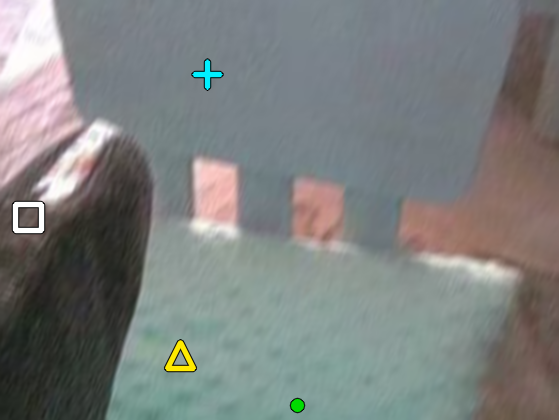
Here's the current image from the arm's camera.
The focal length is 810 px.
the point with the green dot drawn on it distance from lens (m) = 0.50
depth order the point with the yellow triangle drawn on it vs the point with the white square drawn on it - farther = point with the yellow triangle drawn on it
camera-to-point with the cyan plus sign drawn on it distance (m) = 0.64
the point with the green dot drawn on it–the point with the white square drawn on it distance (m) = 0.44
